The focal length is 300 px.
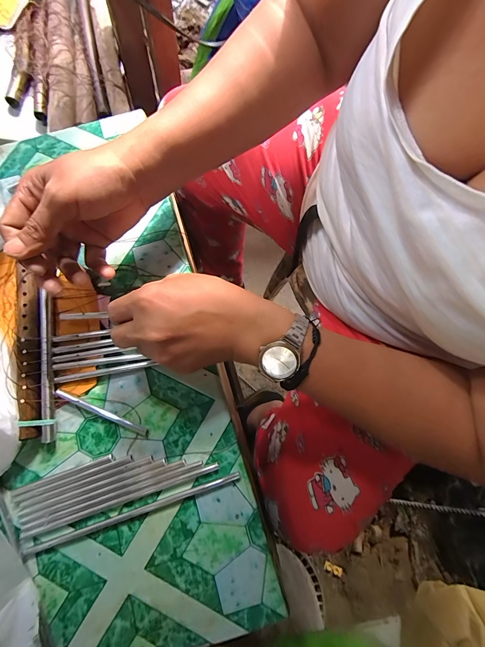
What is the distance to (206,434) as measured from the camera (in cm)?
28.9

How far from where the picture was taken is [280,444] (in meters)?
0.371

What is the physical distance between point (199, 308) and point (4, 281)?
0.758 ft

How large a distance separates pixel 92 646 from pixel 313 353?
0.320m

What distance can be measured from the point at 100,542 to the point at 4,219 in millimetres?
289

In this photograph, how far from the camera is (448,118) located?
17.5 cm

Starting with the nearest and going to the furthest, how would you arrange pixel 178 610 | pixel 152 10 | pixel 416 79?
pixel 416 79, pixel 178 610, pixel 152 10

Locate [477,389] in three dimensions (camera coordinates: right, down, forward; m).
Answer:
(0.179, 0.050, 0.227)

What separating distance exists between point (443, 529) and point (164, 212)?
953 mm

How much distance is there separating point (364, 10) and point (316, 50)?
4.8 centimetres

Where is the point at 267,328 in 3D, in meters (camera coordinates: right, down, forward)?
(0.020, 0.004, 0.236)

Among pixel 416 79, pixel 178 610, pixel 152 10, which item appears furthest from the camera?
pixel 152 10

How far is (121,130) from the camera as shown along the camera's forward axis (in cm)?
34.8

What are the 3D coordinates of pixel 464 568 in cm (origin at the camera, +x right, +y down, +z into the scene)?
(53.3, 58.9, 71.9)

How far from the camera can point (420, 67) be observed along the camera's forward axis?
0.175 m

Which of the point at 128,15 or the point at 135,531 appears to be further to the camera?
the point at 128,15

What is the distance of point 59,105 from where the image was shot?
42.1cm

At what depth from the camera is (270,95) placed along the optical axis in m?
0.270

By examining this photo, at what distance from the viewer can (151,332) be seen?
219mm

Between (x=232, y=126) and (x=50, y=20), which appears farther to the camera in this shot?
(x=50, y=20)

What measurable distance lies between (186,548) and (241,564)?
5.2cm

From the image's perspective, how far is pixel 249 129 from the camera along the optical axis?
281mm

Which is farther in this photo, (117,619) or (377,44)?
(117,619)
